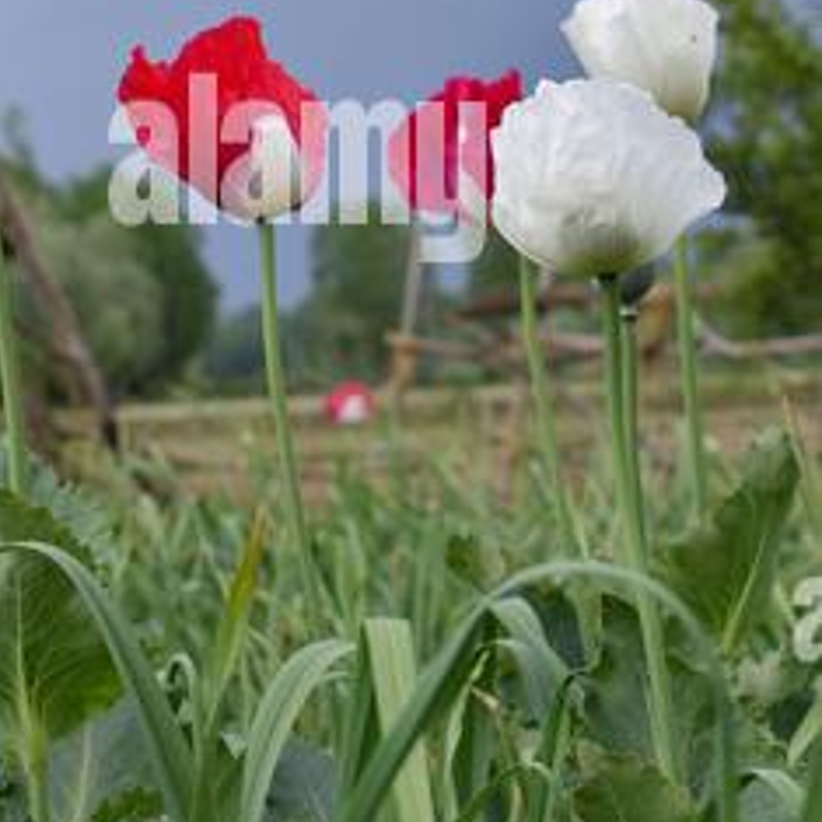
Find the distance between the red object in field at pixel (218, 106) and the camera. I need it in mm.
~1606 mm

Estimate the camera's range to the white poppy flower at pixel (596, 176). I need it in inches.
~56.0 in

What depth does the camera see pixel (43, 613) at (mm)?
~1441 mm

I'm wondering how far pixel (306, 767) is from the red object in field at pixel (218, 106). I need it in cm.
~27.5 cm

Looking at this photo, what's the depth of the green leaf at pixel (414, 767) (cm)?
~132.3 cm

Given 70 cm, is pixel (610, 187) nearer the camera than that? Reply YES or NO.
NO

